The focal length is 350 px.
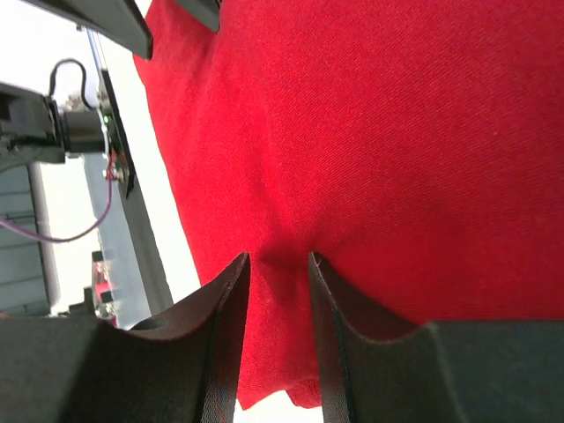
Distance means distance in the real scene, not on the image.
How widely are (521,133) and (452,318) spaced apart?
5.4 cm

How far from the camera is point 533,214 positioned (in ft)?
0.276

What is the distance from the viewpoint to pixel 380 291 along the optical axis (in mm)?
120

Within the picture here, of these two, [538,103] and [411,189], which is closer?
[538,103]

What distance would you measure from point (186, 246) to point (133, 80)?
0.684 feet

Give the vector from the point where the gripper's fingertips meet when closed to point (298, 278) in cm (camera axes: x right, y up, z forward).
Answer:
(0.8, -0.9, 0.4)

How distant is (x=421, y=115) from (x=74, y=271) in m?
2.471

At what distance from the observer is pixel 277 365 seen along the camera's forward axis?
152 mm

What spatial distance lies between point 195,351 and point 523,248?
8.2 cm

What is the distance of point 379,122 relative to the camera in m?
0.113

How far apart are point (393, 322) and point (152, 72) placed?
242mm

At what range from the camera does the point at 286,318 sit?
153mm

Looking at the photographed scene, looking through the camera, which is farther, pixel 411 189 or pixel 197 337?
pixel 411 189

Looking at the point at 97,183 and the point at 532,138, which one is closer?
the point at 532,138

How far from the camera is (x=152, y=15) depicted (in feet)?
0.770

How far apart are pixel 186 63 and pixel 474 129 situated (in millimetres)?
177

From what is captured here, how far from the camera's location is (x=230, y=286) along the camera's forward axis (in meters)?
0.103

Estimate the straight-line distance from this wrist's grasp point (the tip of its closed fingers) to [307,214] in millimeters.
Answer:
25

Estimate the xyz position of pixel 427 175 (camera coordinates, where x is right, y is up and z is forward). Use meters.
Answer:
(0.043, 0.012, 0.103)

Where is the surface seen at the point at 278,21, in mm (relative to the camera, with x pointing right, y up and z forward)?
(-2, 79, 139)

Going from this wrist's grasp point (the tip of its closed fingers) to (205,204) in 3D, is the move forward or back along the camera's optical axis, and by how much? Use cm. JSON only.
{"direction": "forward", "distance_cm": 4.6}

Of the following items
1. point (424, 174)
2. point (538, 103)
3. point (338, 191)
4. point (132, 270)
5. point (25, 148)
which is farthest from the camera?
point (132, 270)

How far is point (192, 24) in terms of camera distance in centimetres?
20.3

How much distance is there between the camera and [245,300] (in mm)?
126

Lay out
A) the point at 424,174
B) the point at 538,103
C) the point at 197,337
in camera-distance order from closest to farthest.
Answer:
1. the point at 197,337
2. the point at 538,103
3. the point at 424,174

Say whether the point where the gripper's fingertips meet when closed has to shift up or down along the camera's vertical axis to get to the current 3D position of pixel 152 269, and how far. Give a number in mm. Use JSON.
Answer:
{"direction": "down", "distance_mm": 48}

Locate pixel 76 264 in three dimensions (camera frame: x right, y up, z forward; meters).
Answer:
(-1.294, -0.310, 2.155)
